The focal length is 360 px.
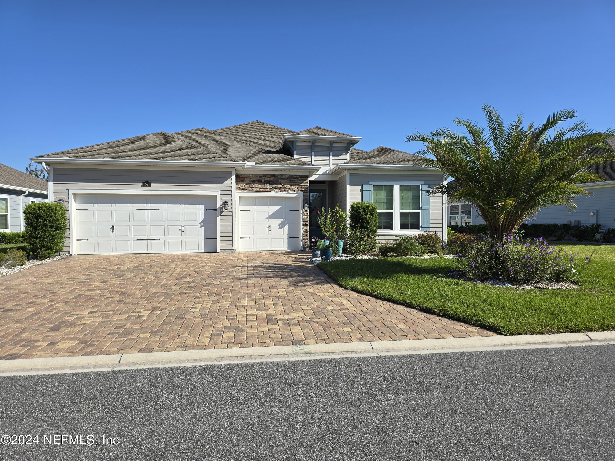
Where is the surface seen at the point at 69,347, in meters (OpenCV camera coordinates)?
(-2.97, 1.46, 4.46)

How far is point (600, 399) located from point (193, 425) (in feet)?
11.6

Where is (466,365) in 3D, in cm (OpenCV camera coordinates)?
(176, 150, 397)

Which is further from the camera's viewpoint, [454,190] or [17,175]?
[17,175]

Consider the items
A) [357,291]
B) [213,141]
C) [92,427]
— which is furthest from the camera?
[213,141]

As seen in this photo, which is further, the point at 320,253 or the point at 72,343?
the point at 320,253

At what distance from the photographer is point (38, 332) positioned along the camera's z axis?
5.02m

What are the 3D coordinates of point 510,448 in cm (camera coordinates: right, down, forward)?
(142, 152, 249)

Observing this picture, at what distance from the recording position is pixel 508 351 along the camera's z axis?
4434 mm

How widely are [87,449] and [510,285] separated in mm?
7879

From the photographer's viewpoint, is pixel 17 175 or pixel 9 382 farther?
pixel 17 175

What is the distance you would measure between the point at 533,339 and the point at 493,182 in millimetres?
4667

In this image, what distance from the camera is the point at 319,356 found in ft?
14.0

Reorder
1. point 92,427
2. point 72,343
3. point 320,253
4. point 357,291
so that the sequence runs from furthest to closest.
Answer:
point 320,253, point 357,291, point 72,343, point 92,427

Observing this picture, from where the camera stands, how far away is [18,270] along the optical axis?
1012cm

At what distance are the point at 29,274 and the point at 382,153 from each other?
45.9ft

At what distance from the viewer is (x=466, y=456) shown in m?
2.40

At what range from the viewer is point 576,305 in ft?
19.8

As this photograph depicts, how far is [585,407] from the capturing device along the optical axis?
10.0 ft

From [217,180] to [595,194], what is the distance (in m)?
19.4

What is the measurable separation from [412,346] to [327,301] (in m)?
2.42

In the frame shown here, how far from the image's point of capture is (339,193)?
643 inches

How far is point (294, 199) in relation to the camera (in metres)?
14.8
